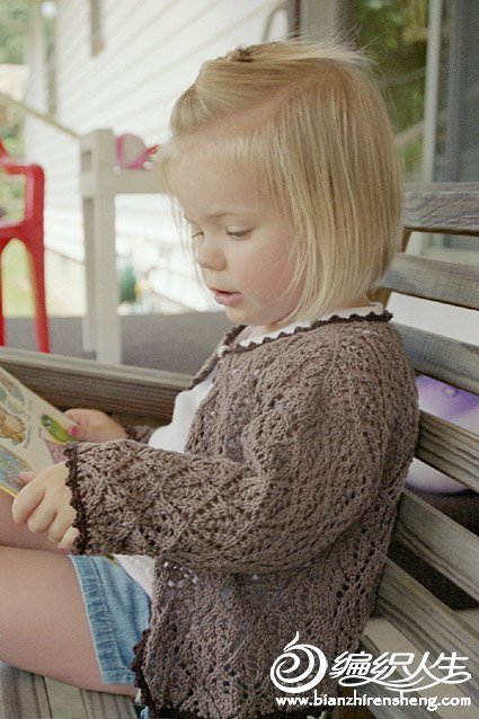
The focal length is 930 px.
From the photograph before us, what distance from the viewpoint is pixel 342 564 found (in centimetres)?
93

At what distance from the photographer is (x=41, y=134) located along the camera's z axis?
12125 mm

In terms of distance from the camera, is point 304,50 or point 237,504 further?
point 304,50

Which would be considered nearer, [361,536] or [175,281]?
[361,536]

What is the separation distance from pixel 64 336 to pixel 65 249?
18.7 ft

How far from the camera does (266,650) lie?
0.92 metres

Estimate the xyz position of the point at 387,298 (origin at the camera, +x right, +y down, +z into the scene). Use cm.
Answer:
(22, -9, 138)

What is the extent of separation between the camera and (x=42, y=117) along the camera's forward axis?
13.4 ft

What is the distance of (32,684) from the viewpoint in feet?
3.18

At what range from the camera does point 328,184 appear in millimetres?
956

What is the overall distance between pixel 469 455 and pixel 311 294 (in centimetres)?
24

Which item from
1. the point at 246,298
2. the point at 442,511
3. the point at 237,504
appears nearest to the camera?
the point at 237,504

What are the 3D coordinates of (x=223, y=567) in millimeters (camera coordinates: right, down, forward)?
(-15, 193, 864)

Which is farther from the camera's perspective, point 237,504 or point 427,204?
point 427,204

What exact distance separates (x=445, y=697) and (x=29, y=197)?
275 cm

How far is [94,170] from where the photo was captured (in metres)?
3.16

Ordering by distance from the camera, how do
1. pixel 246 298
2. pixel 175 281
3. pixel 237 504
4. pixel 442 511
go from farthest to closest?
pixel 175 281 > pixel 442 511 > pixel 246 298 > pixel 237 504

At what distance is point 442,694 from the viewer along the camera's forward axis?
0.89 metres

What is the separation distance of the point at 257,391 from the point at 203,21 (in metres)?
4.56

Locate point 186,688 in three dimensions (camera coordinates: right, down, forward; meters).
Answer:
(-0.05, 0.33, 0.95)

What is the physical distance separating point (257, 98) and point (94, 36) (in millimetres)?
7728

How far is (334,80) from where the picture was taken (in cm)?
99

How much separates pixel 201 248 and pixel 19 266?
33.0 ft
